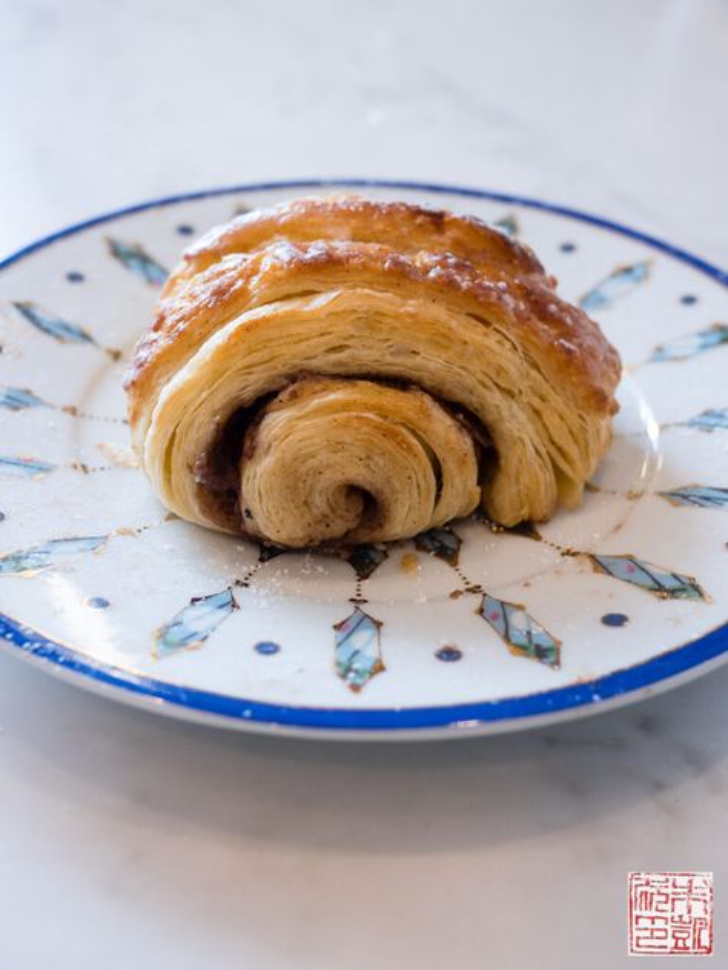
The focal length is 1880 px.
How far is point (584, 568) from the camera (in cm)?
38.2
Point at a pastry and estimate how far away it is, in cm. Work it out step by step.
Position in the image: (366, 377)
Edge pixels: (131, 372), (615, 382)
Span in pixels = sqrt((615 - 131)^2 + (382 - 372)^2) = 484 px
Physical span: about 10.0 cm
Distance = focal length * physical span / span in pixels = 1880 * 10.0 / 484 = 38.8 cm
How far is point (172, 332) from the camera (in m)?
0.39
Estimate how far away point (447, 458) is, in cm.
38.8
